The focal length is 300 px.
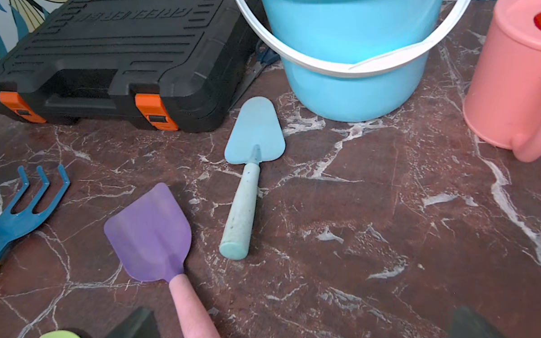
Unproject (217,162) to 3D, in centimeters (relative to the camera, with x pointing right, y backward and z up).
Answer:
(-6.2, -38.2, 0.8)

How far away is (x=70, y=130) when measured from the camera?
1.592 ft

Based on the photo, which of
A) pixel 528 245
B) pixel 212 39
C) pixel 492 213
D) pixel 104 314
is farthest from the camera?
pixel 212 39

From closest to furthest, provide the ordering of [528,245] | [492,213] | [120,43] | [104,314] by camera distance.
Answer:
1. [528,245]
2. [492,213]
3. [104,314]
4. [120,43]

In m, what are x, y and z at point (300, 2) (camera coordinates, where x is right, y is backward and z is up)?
(0.025, -0.238, 0.126)

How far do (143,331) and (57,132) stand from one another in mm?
491

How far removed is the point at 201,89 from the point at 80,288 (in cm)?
22.8

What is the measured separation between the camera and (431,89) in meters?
0.360

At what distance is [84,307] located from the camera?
0.324m

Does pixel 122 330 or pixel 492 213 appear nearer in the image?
pixel 122 330

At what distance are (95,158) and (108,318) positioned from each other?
0.209 metres

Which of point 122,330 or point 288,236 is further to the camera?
point 288,236

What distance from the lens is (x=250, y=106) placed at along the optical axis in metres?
0.394

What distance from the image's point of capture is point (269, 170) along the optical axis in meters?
0.355

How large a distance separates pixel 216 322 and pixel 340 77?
23.2cm

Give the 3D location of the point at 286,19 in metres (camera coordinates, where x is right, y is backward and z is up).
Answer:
(0.016, -0.264, 0.125)

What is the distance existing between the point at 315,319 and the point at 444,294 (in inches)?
4.29

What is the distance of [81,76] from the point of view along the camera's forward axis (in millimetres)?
446

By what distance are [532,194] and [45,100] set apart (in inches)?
23.15

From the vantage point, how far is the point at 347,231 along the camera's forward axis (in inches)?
11.54

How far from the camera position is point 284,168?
0.353 meters

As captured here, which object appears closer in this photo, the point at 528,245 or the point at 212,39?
the point at 528,245

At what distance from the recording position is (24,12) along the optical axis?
2.201ft
